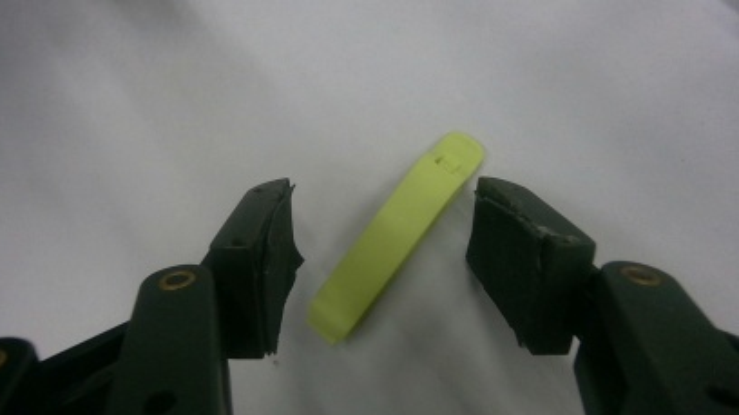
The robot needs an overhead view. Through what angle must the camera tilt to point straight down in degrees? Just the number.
15
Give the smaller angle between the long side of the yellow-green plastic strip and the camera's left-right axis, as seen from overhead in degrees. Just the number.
52
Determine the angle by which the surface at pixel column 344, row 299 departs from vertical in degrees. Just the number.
86
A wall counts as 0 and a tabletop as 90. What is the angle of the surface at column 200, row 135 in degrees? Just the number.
90
